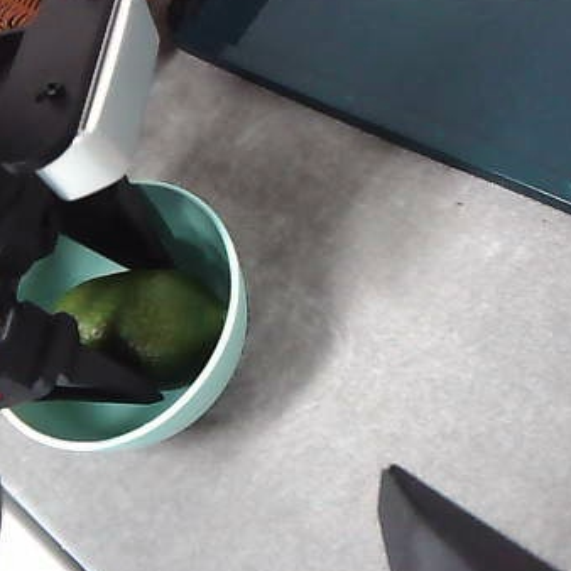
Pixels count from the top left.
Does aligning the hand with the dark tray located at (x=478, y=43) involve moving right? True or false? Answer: True.
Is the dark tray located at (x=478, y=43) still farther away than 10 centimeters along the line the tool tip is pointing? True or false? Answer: True.
